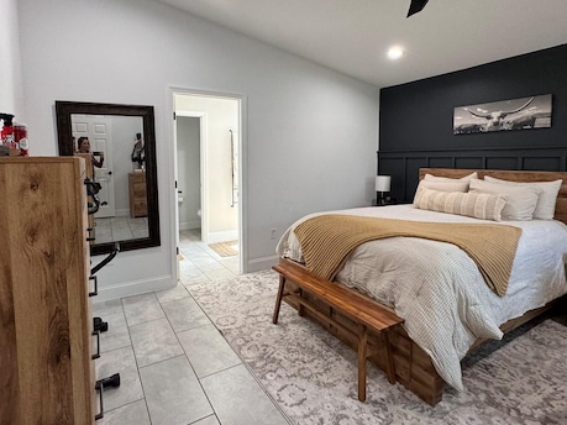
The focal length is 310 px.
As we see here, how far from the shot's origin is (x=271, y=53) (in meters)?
3.62

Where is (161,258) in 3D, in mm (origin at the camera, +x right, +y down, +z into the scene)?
(-1296, 467, 3335)

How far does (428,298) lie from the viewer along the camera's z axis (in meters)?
1.78

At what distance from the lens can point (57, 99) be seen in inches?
103

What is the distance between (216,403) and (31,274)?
1345 mm

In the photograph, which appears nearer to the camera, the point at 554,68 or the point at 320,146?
the point at 554,68

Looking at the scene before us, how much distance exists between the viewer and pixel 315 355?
2316 mm

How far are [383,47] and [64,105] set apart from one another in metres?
3.24

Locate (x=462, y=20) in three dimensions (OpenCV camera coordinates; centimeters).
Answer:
(158, -171, 268)

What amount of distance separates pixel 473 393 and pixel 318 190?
9.02 ft

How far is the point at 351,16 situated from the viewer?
276 cm

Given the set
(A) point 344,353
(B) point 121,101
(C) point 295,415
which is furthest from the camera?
(B) point 121,101

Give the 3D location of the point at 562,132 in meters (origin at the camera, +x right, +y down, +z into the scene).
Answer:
(2.67, -0.78, 3.06)

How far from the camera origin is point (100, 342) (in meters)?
2.45

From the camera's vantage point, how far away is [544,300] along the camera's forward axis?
255 centimetres

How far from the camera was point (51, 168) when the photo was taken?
907 mm

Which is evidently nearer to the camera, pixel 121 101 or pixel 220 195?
pixel 121 101

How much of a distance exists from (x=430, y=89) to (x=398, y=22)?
152 cm

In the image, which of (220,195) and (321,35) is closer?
(321,35)

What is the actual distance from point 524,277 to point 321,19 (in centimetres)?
270

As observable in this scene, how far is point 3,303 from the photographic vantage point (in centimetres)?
91

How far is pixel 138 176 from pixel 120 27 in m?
1.42

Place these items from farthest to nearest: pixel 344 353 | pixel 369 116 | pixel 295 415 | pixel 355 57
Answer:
pixel 369 116 > pixel 355 57 > pixel 344 353 > pixel 295 415
